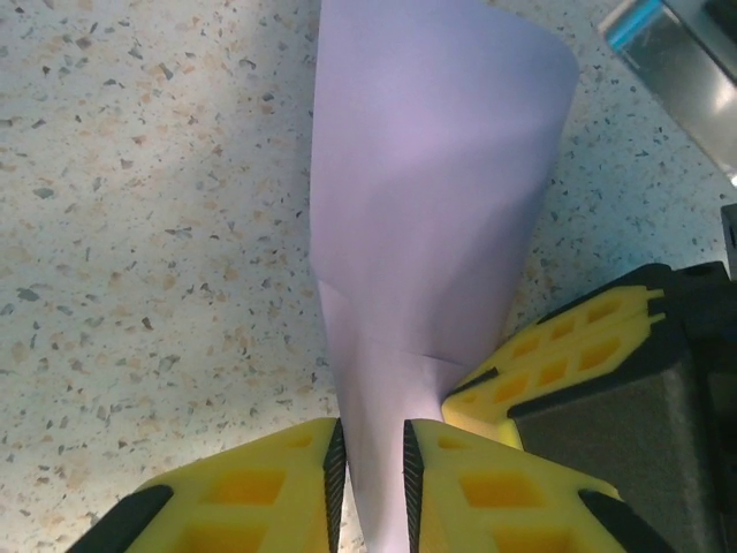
How big is the sideways gap from the hand to the paper at (x=432, y=196), and which way? Answer in a sentence.
The arm's lateral step to align the jaws with the paper at (x=432, y=196) is 0.7 inches to the right.

How far forward, along the gripper's axis, is the paper at (x=432, y=196) from the tips of the jaws? Answer in a sentence.
Looking down the gripper's axis, the fingertips are behind the paper at (x=432, y=196) by 2.6 inches.

Along the gripper's own up/down axis, how far is the paper at (x=432, y=196) from the gripper's pointing line? Answer in a sentence.
On the wrist cam picture, the paper at (x=432, y=196) is away from where the fingers aim, vertically, by 1.3 inches up.

